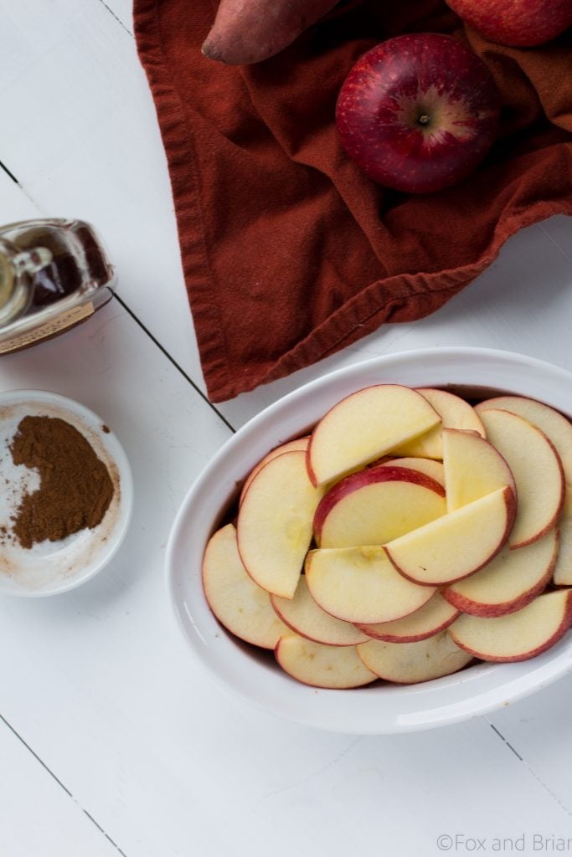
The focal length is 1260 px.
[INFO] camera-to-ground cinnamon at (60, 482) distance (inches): 25
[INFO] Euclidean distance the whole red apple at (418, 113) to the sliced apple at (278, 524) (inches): 8
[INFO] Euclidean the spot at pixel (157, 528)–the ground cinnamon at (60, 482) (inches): 2
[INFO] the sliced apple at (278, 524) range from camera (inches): 23
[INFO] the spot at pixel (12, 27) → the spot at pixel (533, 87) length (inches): 10
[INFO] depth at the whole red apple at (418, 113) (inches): 23
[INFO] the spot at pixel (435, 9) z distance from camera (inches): 24
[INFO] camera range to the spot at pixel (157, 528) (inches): 26
